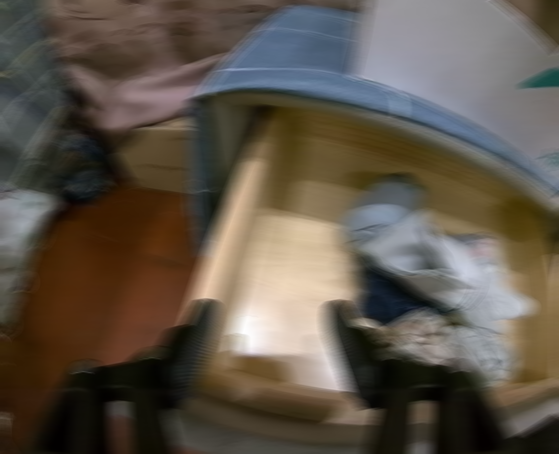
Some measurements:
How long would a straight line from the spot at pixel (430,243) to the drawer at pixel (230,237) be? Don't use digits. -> Fifteen centimetres
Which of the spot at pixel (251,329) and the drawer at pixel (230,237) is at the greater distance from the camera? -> The spot at pixel (251,329)
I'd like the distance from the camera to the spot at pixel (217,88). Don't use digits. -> Fourteen centimetres
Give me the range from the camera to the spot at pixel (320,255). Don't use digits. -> Twenty-three centimetres
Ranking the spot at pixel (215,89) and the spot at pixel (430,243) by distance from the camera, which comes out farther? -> The spot at pixel (430,243)
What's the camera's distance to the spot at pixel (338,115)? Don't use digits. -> Fourteen centimetres
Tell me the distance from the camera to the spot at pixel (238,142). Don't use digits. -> Twenty centimetres
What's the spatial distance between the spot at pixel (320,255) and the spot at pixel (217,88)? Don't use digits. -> Seventeen centimetres
